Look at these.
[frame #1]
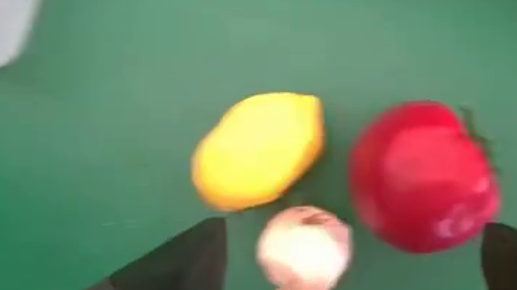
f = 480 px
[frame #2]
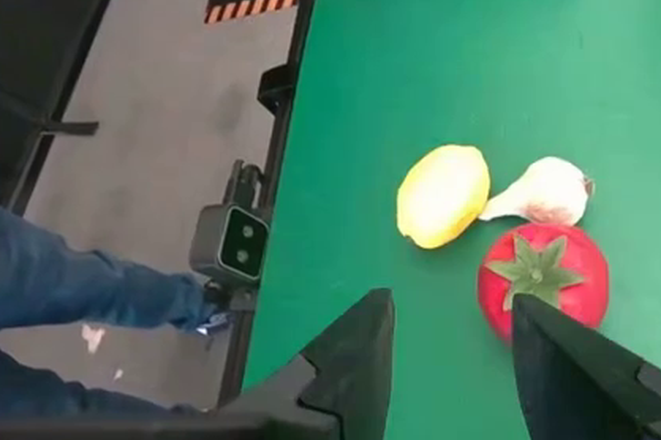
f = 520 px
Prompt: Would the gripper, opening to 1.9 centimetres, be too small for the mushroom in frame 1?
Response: yep

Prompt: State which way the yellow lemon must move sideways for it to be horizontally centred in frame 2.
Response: left

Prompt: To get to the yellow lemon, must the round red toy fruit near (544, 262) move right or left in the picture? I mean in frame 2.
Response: left

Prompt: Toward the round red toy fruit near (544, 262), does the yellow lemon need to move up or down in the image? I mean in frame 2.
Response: down

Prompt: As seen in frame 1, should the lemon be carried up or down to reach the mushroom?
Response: down

